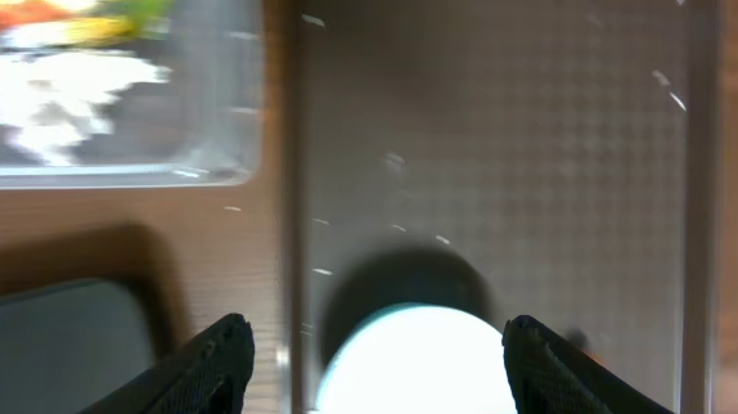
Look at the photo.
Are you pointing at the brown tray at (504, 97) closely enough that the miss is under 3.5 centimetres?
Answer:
nope
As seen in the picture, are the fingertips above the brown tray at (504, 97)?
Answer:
nope
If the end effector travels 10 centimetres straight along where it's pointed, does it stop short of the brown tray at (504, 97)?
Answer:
yep
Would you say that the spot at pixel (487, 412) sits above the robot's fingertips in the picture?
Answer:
nope
